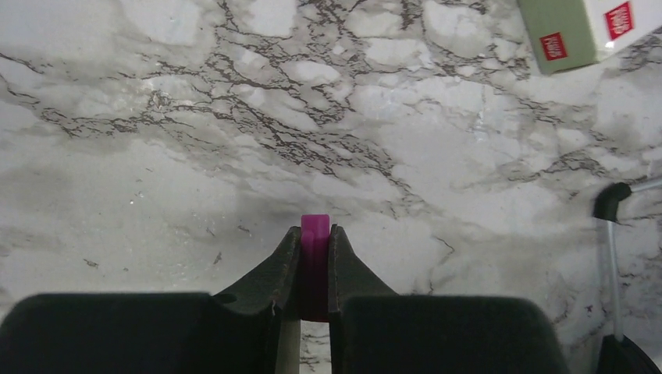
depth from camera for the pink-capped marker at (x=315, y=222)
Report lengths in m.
Somewhere near 0.125 meters.
